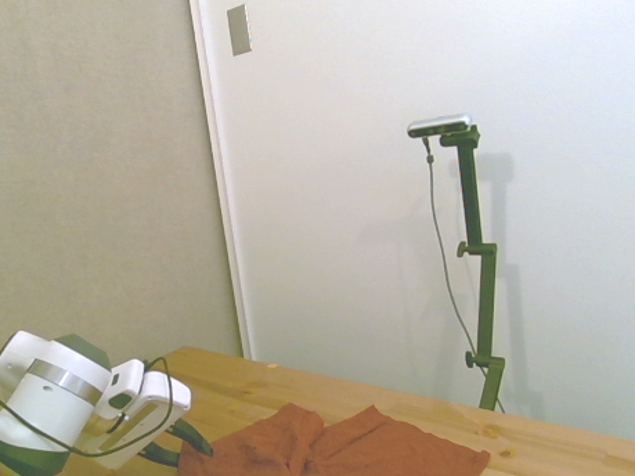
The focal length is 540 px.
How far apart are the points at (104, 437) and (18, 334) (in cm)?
20.8
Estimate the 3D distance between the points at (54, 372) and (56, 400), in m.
0.033
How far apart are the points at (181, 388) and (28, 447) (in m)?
0.235
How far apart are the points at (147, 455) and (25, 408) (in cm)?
27.0
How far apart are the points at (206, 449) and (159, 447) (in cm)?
7.7
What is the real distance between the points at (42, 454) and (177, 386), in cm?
21.7
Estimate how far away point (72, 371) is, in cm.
65.6
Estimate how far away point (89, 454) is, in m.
0.837
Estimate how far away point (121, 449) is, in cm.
83.3
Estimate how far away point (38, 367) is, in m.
0.662
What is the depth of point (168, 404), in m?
0.783
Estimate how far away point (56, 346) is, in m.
0.671
